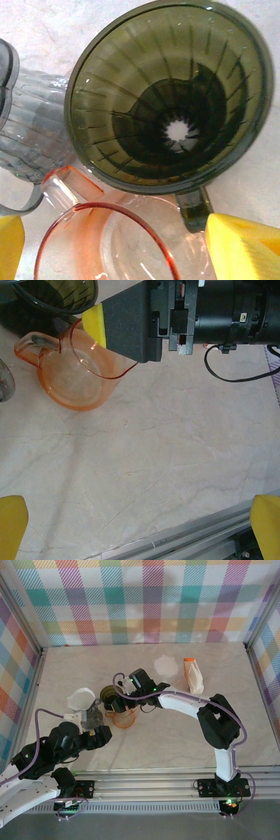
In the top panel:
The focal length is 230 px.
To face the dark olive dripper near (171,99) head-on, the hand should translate 43 mm to the right and 25 mm up.
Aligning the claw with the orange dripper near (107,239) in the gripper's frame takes 4 mm to the left and 88 mm down.
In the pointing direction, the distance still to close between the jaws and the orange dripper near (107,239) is 69 mm.
